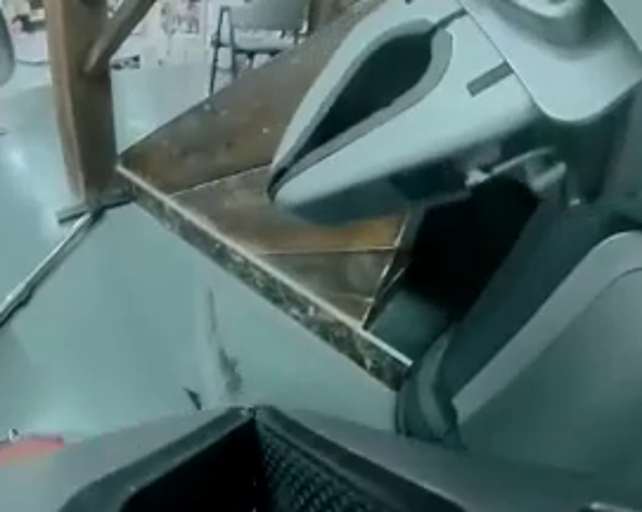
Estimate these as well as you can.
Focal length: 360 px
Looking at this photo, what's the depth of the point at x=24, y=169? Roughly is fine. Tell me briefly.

It's 1207 mm away.

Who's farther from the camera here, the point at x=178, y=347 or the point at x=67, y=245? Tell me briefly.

The point at x=67, y=245.

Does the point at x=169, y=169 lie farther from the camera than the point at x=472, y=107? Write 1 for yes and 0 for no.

1

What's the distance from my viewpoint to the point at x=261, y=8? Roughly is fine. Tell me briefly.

Close to 1589 mm.

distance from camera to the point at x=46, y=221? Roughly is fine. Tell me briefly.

That's 989 mm.

